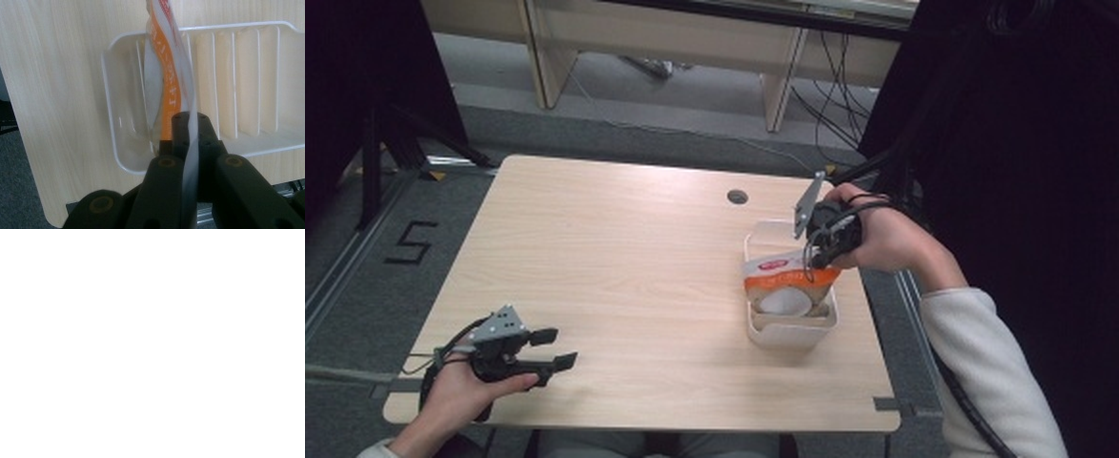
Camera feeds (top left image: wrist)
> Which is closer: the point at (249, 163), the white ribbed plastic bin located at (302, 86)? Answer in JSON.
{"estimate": "point at (249, 163)"}
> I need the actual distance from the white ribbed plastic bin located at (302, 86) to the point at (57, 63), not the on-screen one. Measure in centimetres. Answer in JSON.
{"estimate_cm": 30.3}
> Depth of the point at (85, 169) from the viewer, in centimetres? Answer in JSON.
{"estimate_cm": 30.1}
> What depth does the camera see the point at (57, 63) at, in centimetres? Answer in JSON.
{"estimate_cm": 27.0}
